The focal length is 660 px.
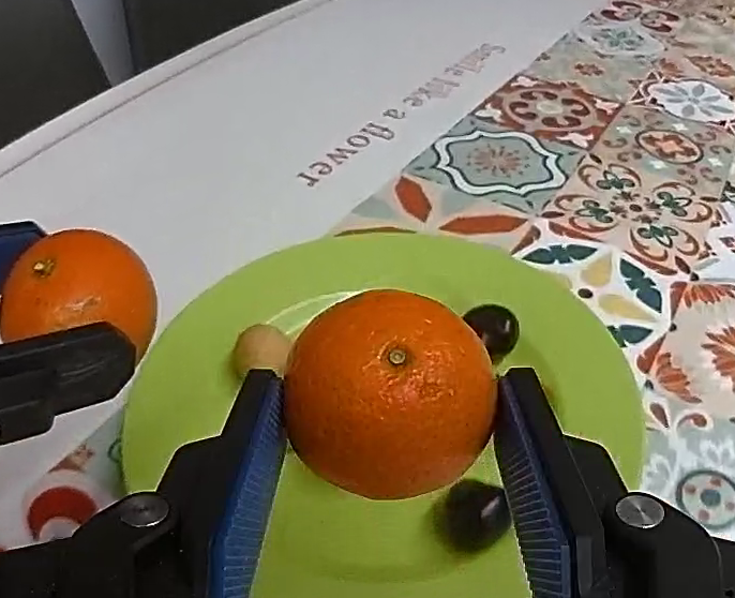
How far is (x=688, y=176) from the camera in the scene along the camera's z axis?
0.421m

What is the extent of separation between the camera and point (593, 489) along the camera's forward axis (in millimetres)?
85

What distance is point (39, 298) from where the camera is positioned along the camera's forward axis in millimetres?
136

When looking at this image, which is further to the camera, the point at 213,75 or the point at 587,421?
the point at 213,75

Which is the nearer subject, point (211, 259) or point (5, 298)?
point (5, 298)

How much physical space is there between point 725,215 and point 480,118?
20.0 centimetres

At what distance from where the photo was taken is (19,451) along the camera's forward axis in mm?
285

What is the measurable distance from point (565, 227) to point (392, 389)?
30.7 cm

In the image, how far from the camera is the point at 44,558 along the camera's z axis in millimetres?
76

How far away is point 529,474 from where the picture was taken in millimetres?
93

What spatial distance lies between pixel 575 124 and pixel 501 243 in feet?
0.532

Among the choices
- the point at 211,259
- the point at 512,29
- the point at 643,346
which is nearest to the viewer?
the point at 643,346

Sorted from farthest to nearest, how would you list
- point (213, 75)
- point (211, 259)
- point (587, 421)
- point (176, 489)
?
1. point (213, 75)
2. point (211, 259)
3. point (587, 421)
4. point (176, 489)

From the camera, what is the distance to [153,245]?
39.4cm

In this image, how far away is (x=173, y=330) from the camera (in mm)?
312

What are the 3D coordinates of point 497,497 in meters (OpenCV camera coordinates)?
(0.047, 0.074, 0.232)

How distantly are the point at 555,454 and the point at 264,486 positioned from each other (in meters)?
0.046

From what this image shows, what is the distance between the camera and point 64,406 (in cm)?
12.2

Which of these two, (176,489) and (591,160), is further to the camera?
(591,160)

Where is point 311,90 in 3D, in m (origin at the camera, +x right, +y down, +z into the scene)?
(-0.048, -0.174, 0.536)

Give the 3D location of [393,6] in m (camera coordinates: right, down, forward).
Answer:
(0.028, -0.320, 0.678)

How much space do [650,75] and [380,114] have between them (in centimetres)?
26.0

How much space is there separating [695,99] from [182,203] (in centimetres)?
43.0
